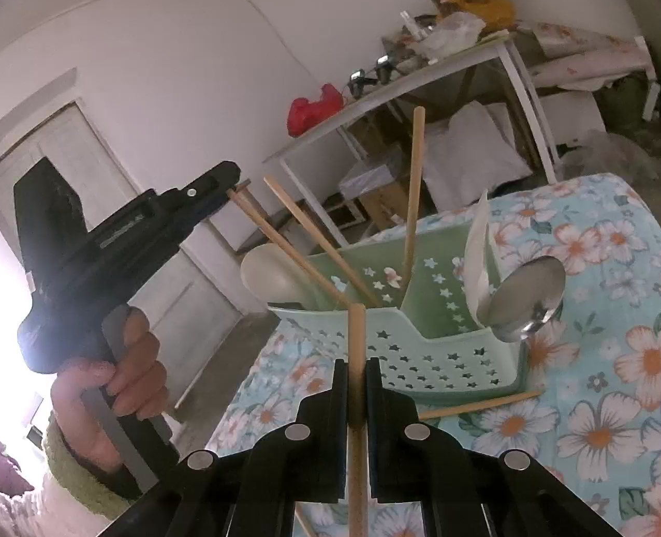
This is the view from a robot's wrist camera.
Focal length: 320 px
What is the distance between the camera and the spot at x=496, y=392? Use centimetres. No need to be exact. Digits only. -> 21
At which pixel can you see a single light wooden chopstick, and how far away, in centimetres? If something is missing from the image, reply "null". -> x=356, y=345, 11 cm
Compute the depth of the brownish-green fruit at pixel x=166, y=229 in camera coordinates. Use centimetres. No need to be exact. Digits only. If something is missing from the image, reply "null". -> null
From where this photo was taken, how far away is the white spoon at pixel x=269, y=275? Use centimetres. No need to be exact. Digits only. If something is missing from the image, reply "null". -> 27
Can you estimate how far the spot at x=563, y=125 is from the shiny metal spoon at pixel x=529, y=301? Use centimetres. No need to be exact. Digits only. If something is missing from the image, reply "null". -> 175
